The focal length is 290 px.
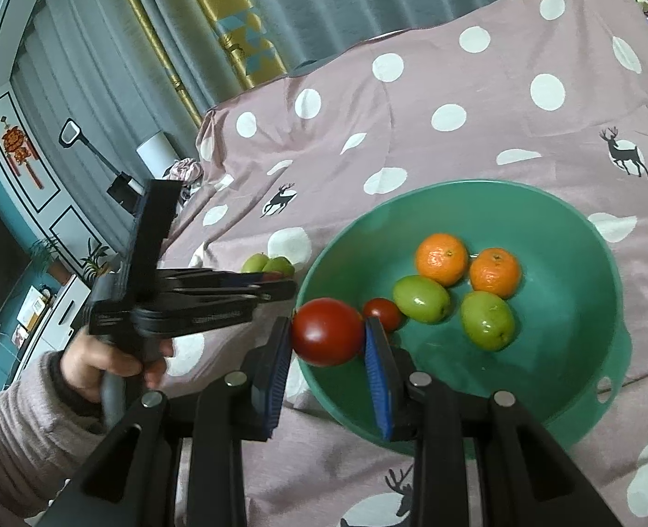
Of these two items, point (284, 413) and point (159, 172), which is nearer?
point (284, 413)

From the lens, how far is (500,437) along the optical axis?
0.051 m

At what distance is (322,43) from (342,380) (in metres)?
1.066

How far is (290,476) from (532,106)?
0.578 meters

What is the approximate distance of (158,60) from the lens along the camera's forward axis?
0.935 m

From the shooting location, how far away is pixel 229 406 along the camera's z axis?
68mm

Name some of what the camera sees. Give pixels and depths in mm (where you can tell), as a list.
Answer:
- smaller red tomato (383, 313)
- round green plastic bowl (606, 368)
- brighter round red tomato (327, 330): 102 mm
- ribbed pale sleeve (9, 428)

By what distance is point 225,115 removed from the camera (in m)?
0.681

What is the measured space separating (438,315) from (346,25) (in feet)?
3.301

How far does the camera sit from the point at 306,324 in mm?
105

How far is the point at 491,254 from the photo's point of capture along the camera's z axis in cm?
19.3

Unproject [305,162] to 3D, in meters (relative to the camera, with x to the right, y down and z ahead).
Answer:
(-0.041, -0.221, 0.594)

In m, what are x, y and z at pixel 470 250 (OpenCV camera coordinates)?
(0.130, -0.011, 0.227)

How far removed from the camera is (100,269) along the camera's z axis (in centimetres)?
193.3

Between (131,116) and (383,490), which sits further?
(131,116)

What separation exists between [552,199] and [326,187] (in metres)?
0.361

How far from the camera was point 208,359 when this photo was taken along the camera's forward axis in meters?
0.298

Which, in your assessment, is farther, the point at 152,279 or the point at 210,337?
the point at 210,337
